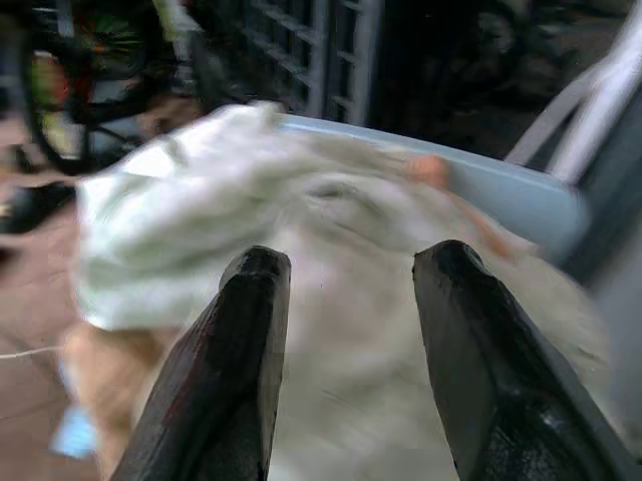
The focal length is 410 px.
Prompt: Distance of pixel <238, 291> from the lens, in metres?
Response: approx. 0.073 m

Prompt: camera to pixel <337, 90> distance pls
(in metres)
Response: approx. 1.101 m

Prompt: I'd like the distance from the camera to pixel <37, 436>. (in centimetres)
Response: approx. 85.3 cm

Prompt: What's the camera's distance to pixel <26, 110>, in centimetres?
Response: approx. 94.2 cm

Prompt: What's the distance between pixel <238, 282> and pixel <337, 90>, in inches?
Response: approx. 43.4 in

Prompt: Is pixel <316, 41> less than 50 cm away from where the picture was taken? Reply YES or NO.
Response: NO

